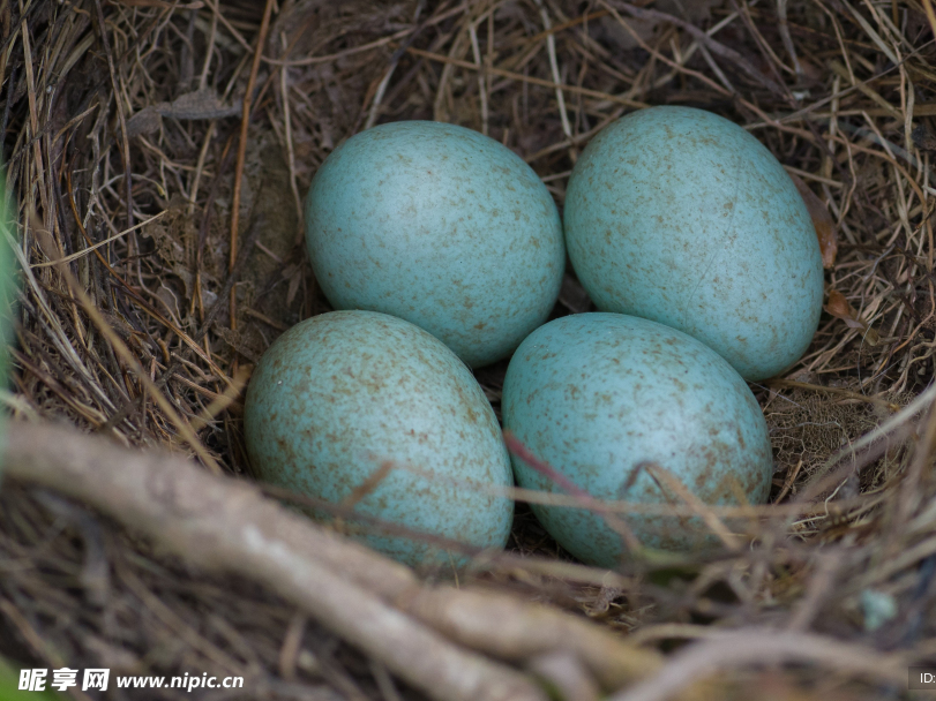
I want to know how far the blue speckled egg located at <696, 236> is from the camera. Give it in millimetres. No need to be exact. Leave out the unit. 100
What's the as-the-crow-flies distance from the dead leaf located at <821, 224> to the blue speckled egg located at <696, 236>, in millimetres? No need to be exact. Leave out the unit. 18
What's the minimum gripper opening that fits around the blue speckled egg located at <696, 236>, in millimetres? No need to be exact. Leave out the unit. 19
